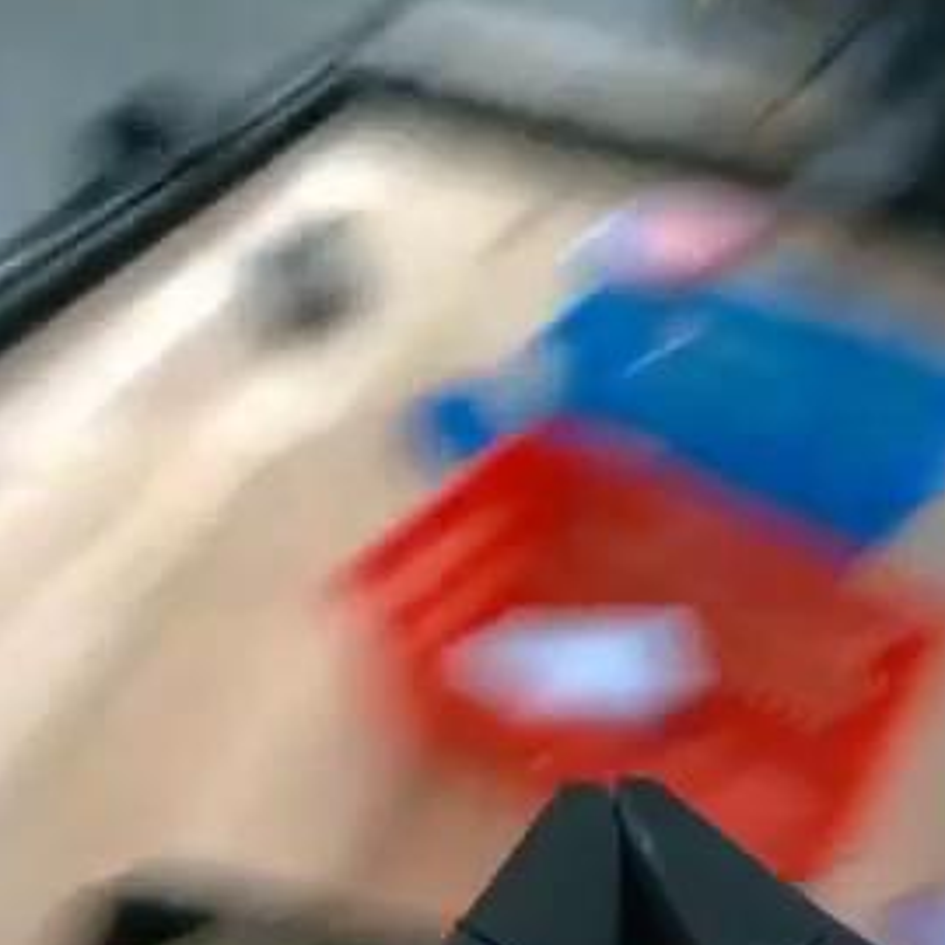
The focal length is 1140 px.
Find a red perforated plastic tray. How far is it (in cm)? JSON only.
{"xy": [572, 526], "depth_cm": 38.3}
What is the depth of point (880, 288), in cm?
61.2
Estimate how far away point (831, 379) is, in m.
0.414
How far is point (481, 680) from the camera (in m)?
0.311
